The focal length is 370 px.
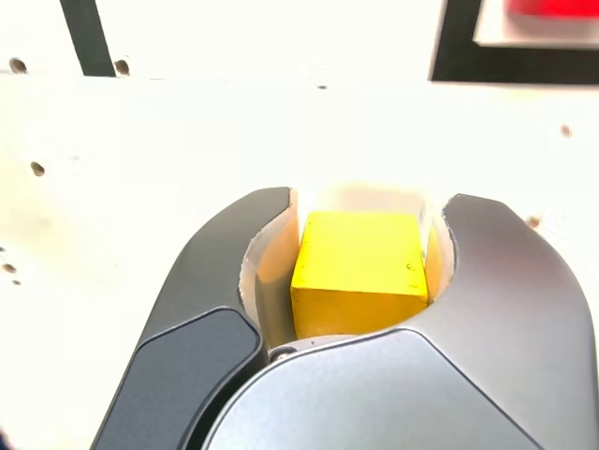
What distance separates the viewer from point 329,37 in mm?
178

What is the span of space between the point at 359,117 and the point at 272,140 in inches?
1.99

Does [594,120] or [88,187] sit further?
[88,187]

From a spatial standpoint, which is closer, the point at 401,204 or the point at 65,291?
the point at 401,204

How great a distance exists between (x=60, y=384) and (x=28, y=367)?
1.49 inches

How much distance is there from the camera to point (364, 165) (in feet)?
0.69

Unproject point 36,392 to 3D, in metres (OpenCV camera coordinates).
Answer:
(-0.299, 0.192, 0.417)

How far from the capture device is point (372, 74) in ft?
0.60

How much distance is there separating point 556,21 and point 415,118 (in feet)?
0.23

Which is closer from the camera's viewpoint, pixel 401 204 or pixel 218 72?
pixel 218 72

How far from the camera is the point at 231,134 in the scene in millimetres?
212

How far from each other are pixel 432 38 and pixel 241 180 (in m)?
0.13

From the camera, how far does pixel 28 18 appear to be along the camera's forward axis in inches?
7.60

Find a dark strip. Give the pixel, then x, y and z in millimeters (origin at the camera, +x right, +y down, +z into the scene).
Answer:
(85, 38), at (-114, -100, 195)

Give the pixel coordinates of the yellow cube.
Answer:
(361, 271)

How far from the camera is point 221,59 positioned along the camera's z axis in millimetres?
191

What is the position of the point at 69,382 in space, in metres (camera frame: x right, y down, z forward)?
(-0.248, 0.171, 0.395)

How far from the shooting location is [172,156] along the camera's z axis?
226 millimetres

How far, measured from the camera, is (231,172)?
0.741ft
